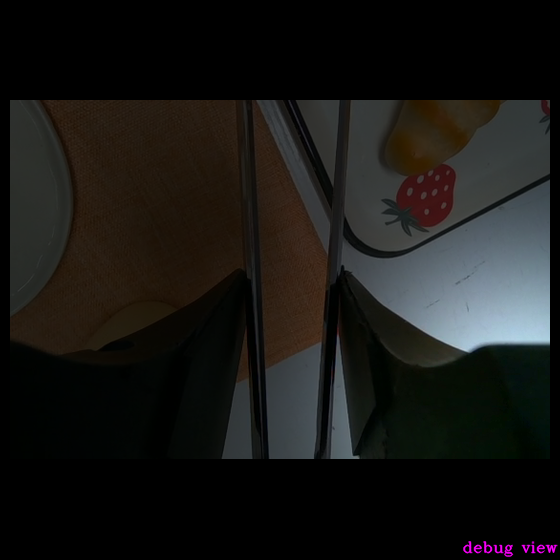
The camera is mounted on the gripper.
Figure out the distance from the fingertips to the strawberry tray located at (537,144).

About 253 millimetres.

